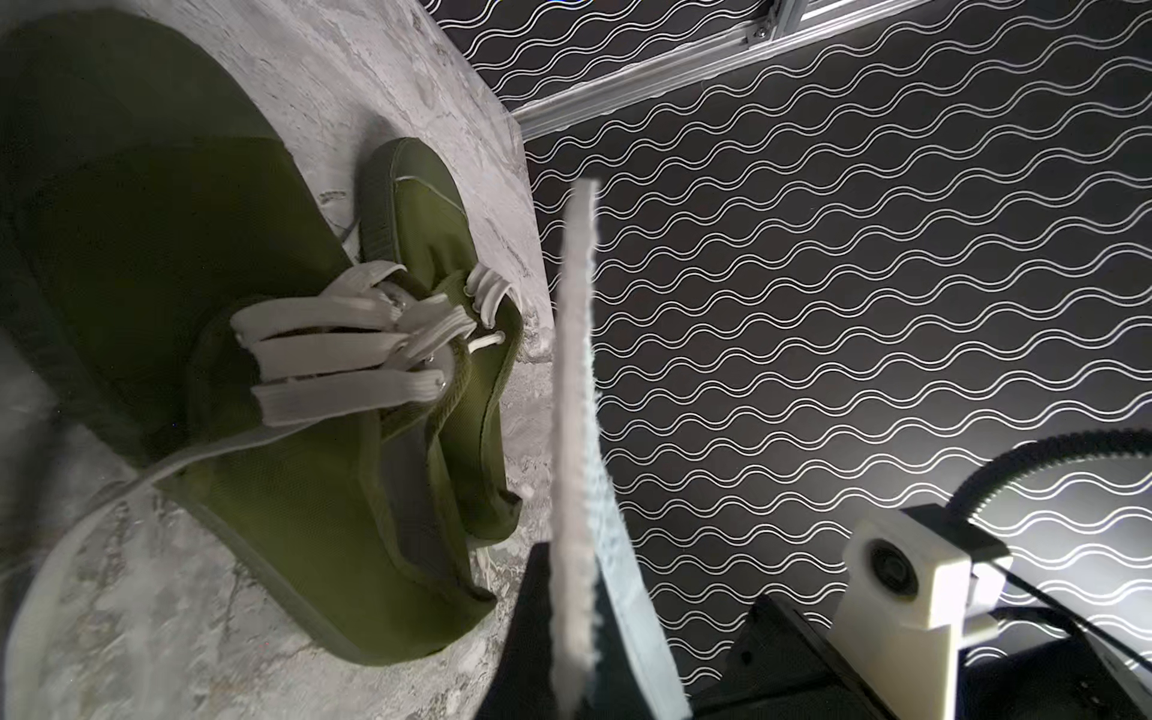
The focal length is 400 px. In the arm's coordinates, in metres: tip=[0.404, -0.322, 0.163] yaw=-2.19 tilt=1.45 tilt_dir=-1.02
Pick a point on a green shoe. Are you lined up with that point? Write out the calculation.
Green shoe: pixel (162, 223)
Where the gripper would land, going straight down: (131, 603)
Error right in the image ≈ -0.068 m (as if seen from straight overhead; perspective puts the point's pixel right of the landing spot)
Error up in the image ≈ 0.083 m
Image right, in the arm's axes = (cos(yaw), sin(yaw)) = (cos(-2.19), sin(-2.19)) = (-0.580, -0.814)
Image up, in the arm's axes = (-sin(yaw), cos(yaw)) = (0.814, -0.580)
Move = error right × image right + error up × image up = -0.068 × (-0.580, -0.814) + 0.083 × (0.814, -0.580) = (0.107, 0.007) m
Target = tip + move = (0.404, -0.322) + (0.107, 0.007) = (0.511, -0.315) m
Distance to move = √(0.107² + 0.007²) = 0.107 m
Lined up (within 0.02 m)? 0.107 ≥ 0.02, so no
